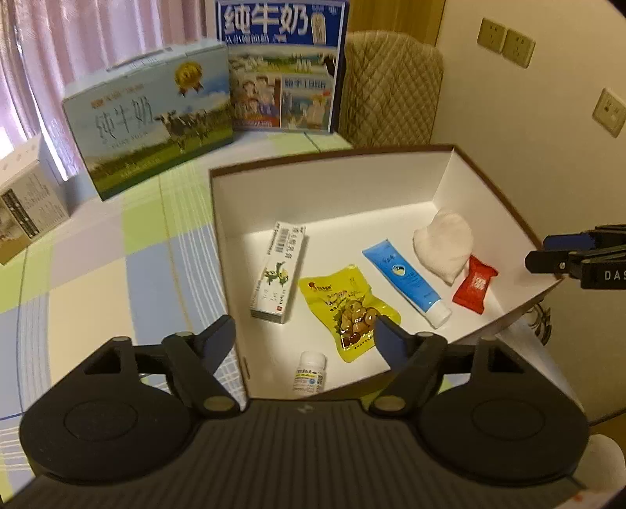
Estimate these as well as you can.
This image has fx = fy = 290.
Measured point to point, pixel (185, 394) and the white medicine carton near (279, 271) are 27 cm apart.
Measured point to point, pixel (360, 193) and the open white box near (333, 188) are 5 cm apart.
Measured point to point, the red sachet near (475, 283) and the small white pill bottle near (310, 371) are 24 cm apart.
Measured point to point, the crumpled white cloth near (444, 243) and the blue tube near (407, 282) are 8 cm apart.
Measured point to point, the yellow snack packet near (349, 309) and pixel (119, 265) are 31 cm apart.
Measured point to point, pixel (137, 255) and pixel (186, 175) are 17 cm apart.
